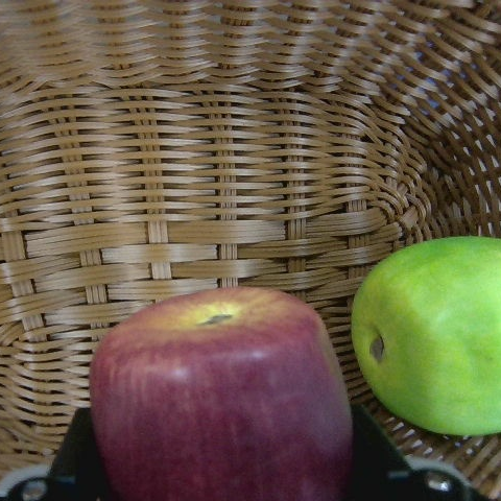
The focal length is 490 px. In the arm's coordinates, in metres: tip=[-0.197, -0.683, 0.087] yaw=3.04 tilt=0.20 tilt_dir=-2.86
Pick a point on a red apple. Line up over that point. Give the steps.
Red apple: at (221, 408)
Spot straight below the gripper: (217, 425)
Gap right in the picture ≈ -0.007 m
Gap up in the picture ≈ 0.018 m
Picture right, in the arm's axes = (cos(yaw), sin(yaw)) = (cos(3.04), sin(3.04)) = (-0.995, 0.101)
Picture up, in the arm's axes = (-sin(yaw), cos(yaw)) = (-0.101, -0.995)
Move = gap right · picture right + gap up · picture up = -0.007 · (-0.995, 0.101) + 0.018 · (-0.101, -0.995) = (0.005, -0.019) m
Goal = tip + move = (-0.197, -0.683) + (0.005, -0.019) = (-0.192, -0.702) m
Distance to move = √(0.005² + (-0.019)²) = 0.01965 m
Already lined up (within 0.02 m)? 0.01965 < 0.02, so yes
